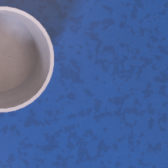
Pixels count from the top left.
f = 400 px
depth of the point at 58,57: 16.6 inches
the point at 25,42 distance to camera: 15.9 inches
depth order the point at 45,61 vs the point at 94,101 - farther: the point at 94,101
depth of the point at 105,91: 17.3 inches
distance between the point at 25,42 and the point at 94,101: 3.9 inches
